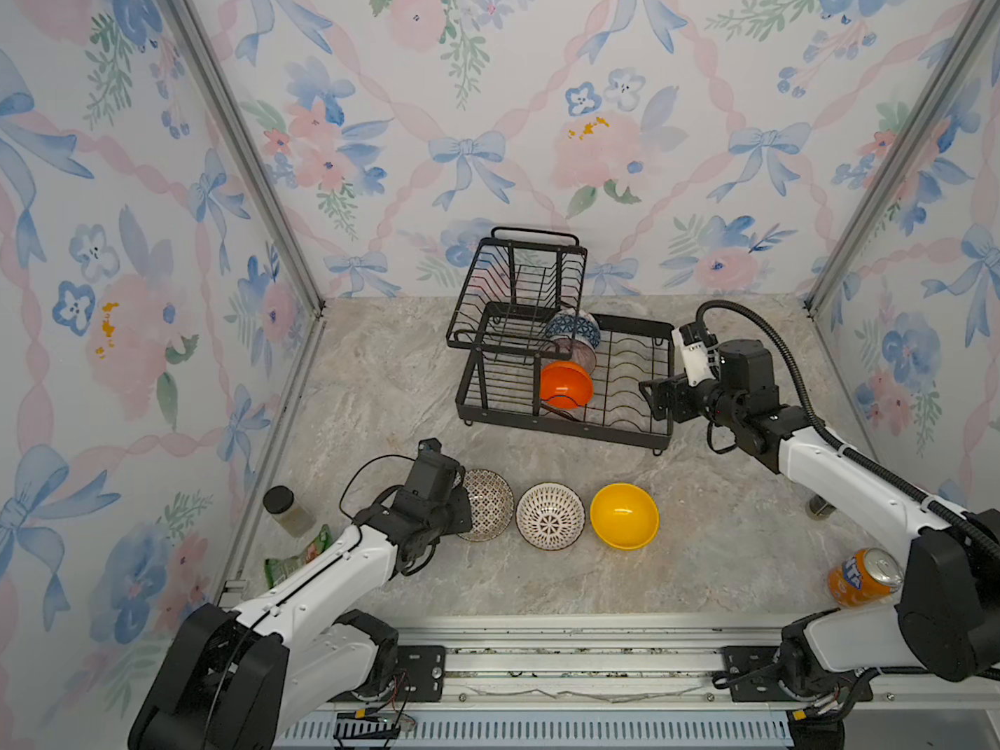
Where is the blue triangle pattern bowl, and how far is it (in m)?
(575, 323), 1.125 m
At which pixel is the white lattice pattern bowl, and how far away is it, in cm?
(550, 515), 89.4 cm
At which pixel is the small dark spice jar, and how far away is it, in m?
(279, 500), 0.818 m
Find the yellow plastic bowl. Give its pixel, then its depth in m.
(624, 516), 0.869 m
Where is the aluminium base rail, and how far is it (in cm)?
(518, 682), 74.5 cm
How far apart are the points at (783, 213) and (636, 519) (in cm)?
69.9
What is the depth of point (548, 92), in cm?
90.6
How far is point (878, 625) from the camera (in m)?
0.529
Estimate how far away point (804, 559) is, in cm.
86.4
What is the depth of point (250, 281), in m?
1.009
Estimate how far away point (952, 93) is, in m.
0.862
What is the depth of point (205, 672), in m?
0.456
